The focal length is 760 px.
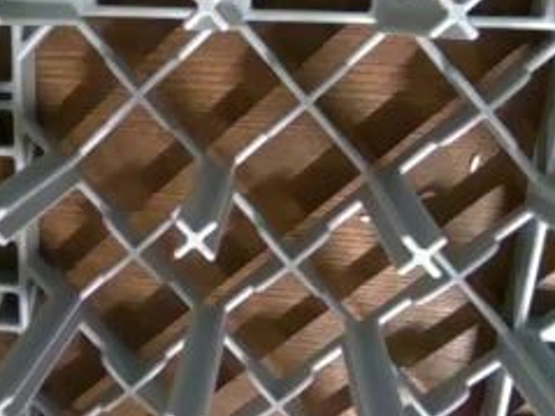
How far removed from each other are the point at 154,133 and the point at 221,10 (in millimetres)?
52

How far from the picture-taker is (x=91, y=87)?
0.26 meters

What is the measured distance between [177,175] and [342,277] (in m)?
0.07

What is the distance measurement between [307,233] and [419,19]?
86mm

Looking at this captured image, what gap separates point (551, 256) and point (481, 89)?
65 mm

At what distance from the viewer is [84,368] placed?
0.29 meters

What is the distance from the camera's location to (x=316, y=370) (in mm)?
291

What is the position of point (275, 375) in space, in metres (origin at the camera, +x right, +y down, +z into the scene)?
(-0.001, 0.064, 0.290)

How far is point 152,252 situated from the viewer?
0.27 m

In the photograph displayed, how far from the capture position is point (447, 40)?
25.5cm

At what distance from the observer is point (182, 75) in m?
0.26

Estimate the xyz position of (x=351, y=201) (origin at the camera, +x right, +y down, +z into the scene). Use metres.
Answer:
(0.024, -0.002, 0.265)

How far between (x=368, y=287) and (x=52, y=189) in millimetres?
121

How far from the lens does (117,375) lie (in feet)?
0.87

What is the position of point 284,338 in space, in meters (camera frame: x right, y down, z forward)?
(0.002, 0.050, 0.289)

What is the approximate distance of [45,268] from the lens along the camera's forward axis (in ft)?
0.89

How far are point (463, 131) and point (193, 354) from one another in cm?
10.6

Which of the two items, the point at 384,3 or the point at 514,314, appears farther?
the point at 514,314

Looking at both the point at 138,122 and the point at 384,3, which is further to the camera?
the point at 138,122

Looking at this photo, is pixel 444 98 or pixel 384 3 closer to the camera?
pixel 384 3

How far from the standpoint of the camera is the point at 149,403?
0.27 m
